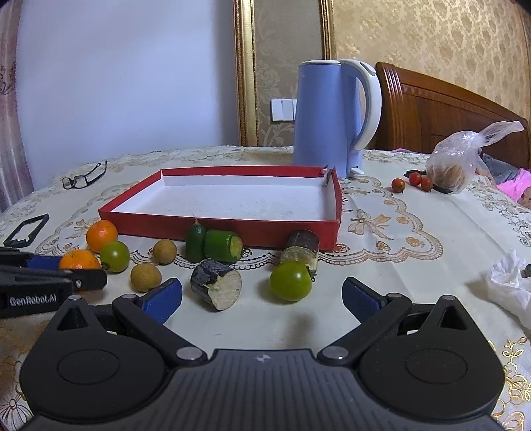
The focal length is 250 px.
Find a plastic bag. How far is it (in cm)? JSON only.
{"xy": [454, 160], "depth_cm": 34.2}
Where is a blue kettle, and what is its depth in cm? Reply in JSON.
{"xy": [332, 135], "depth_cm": 42.8}
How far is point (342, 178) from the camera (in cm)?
45.9
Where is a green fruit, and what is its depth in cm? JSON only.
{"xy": [290, 280], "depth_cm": 19.0}
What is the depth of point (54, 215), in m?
0.377
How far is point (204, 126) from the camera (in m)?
1.009
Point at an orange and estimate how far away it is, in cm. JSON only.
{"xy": [102, 232], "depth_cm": 26.0}
